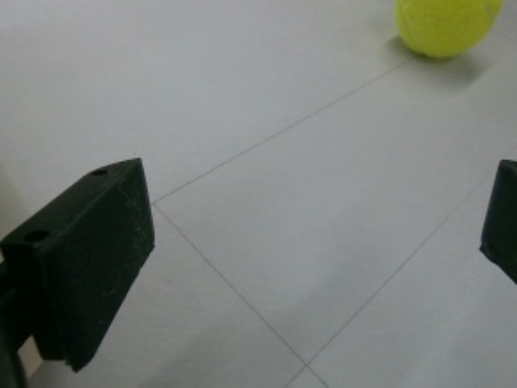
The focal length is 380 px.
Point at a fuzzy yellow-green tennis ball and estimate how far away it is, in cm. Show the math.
Position in the image: (442, 25)
Edges: (398, 28), (489, 28)
Apparent size = 489 − 398 = 91 px
True size ≈ 5.6 cm
Depth = focal length × true size ÷ apparent size = 380 × 5.6 ÷ 91 = 23.4 cm
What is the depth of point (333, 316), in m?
0.135
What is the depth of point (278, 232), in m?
0.156
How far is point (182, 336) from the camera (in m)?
0.123
